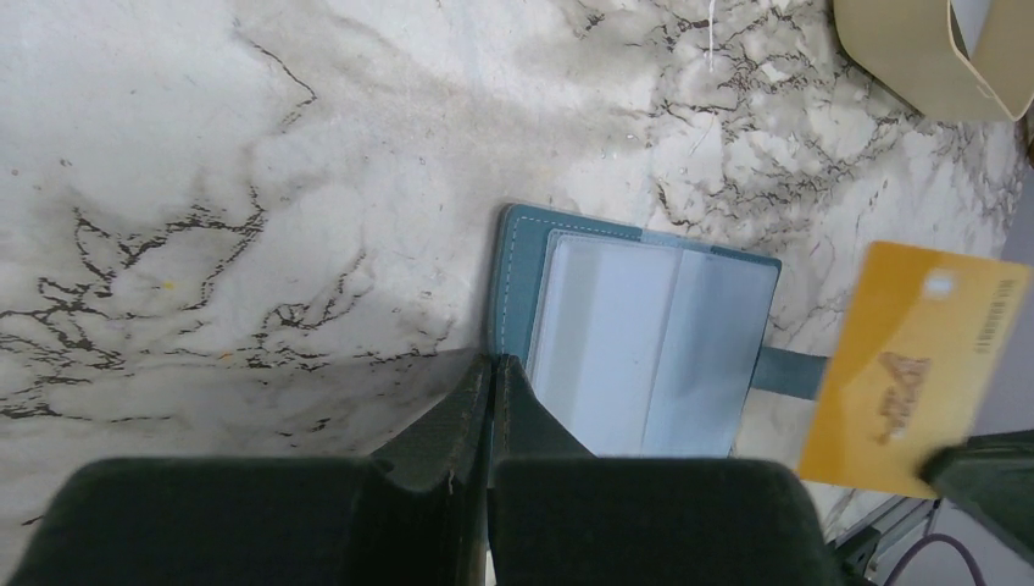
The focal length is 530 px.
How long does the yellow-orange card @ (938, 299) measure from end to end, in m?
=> 0.084 meters
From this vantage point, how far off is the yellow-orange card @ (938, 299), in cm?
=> 16.5 centimeters
